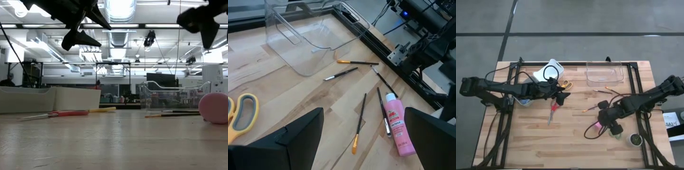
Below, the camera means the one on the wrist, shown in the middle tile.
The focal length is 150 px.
(1) What is the forward (approach-axis) distance from the jaw tips to the bottle located at (398,125)? Measure in m.
Solution: 0.224m.
(2) Find the gripper displacement, left-right and up-down in the camera view, that aligns it with the bottle located at (398,125). Measure in m.
Solution: 0.105m to the right / 0.162m down.
